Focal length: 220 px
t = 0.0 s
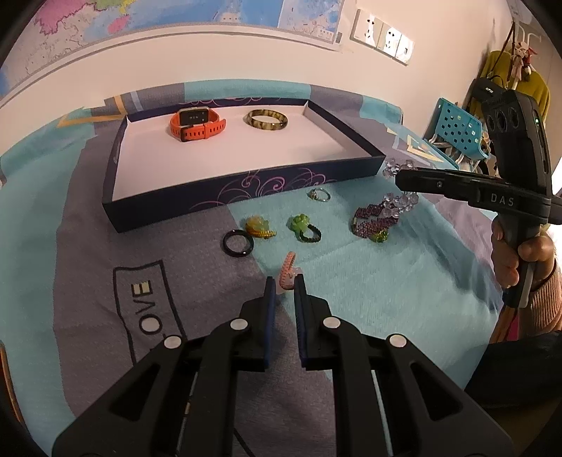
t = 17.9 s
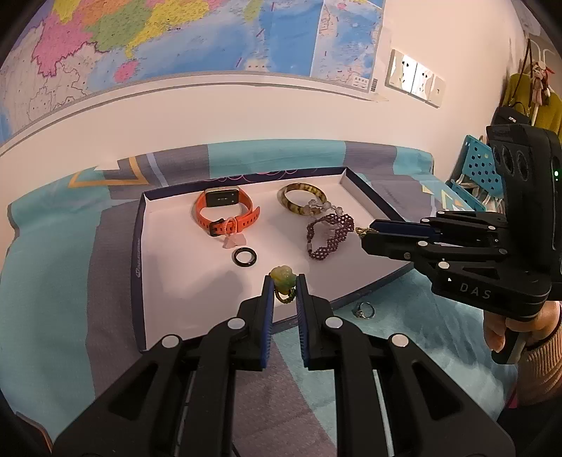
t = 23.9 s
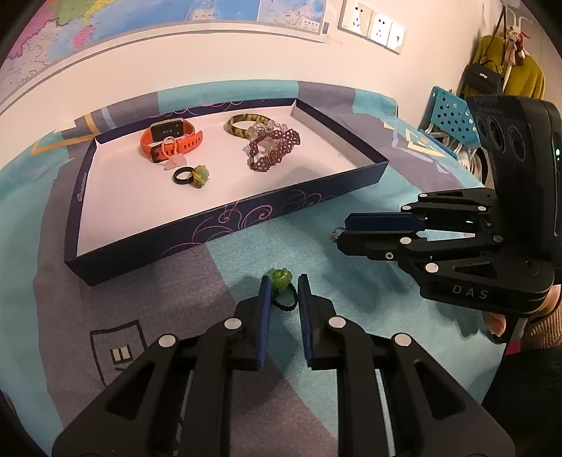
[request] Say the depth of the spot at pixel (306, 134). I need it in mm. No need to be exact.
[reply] 277 mm.
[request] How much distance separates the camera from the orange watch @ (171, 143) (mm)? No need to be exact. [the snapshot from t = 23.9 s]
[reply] 186 mm.
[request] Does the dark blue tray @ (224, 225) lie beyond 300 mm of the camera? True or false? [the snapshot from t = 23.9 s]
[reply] False.
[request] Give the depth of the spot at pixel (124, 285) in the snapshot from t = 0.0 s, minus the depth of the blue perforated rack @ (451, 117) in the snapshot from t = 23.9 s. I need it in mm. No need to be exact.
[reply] -462 mm.
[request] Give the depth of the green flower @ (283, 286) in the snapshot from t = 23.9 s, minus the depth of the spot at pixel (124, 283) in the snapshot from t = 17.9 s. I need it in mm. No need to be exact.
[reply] -31 mm.
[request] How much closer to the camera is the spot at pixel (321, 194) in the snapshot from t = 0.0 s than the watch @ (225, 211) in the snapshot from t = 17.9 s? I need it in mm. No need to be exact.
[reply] 43 mm.
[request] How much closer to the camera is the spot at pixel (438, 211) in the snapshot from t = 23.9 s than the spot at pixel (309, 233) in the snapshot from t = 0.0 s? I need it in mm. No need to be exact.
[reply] 43 mm.
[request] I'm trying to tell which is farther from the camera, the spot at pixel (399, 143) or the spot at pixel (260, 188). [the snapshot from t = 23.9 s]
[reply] The spot at pixel (399, 143).
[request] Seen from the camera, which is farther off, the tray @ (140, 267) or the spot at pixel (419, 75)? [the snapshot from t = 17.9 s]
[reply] The spot at pixel (419, 75).
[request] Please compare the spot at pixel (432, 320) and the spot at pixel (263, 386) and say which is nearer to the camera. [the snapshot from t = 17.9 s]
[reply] The spot at pixel (263, 386).
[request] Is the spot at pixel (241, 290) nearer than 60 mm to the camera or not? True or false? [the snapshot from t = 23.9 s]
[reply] False.
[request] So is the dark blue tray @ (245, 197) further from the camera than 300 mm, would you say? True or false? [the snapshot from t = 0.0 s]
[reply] False.
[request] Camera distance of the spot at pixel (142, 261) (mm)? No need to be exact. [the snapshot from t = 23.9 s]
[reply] 119 mm.
